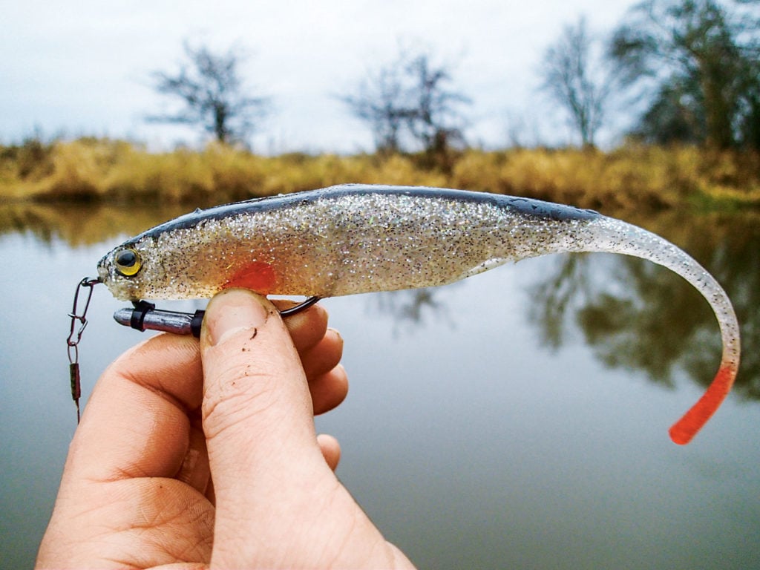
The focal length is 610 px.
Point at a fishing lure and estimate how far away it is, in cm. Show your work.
Position in the image: (382, 253)
Opposite edges: (108, 253), (715, 280)
Size in pixels = √((715 − 108)² + (280 − 253)²) = 608 px
Physical size ≈ 14.0 cm
Depth = focal length × physical size / size in pixels = 610 × 14.0 / 608 = 14.0 cm
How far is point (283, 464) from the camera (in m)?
0.113
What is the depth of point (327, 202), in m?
0.139
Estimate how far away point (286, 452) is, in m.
0.115
